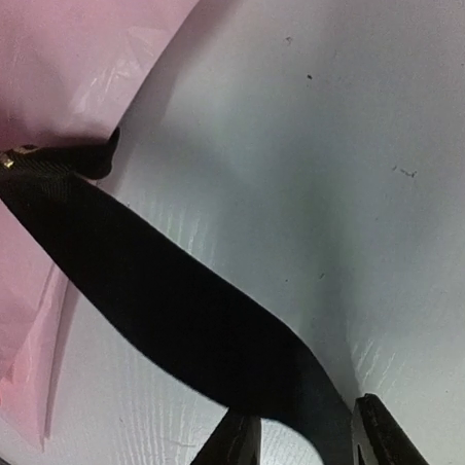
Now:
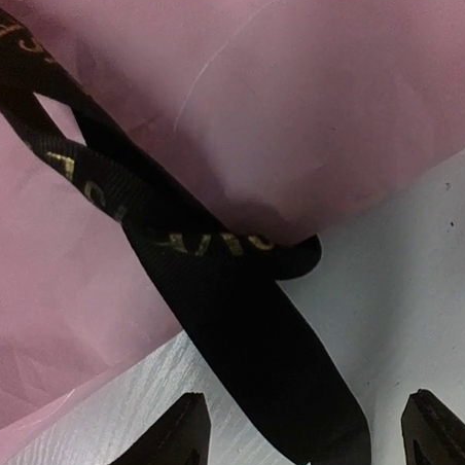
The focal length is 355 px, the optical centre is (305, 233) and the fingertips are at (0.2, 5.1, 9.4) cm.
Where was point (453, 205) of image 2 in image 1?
[304, 57]
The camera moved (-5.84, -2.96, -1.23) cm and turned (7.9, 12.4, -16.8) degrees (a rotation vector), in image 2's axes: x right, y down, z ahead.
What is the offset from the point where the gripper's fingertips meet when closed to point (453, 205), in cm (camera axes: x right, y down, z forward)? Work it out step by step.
Same point in image 1: (304, 57)
Lens distortion: significant, but it mostly cancels in the depth
Without the rotation = (304, 57) rotated by (-7.9, -12.4, 16.8) degrees = (271, 109)
Shift in x = 271 − 453 = -182 px
Pixels from centre = 271 − 305 = -34 px
Depth = (focal length × move right − pixels from centre × move ahead) ÷ shift = (355 × (-5.84) − (-34) × (-1.23)) ÷ (-182) = (-2073.2 − 41.82) ÷ (-182) = -2115.02 ÷ (-182) = 11.6 cm
Right of the camera ≈ 5.1 cm
Down from the camera ≈ -1.0 cm
From the fingertips = (right, down, depth) − fingertips = (5.1, -1.0, 11.6) − (0.2, 5.1, 9.4) = (4.9, -6.1, 2.2) cm
Would the fingertips close on that exact spot? no
